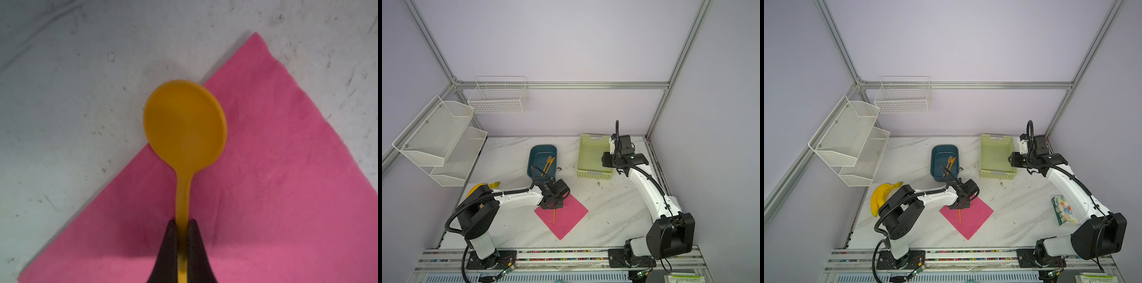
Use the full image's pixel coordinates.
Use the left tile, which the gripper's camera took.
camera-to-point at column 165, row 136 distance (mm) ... 80
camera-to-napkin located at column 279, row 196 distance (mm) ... 98
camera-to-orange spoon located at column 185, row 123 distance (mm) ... 77
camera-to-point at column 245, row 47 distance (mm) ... 83
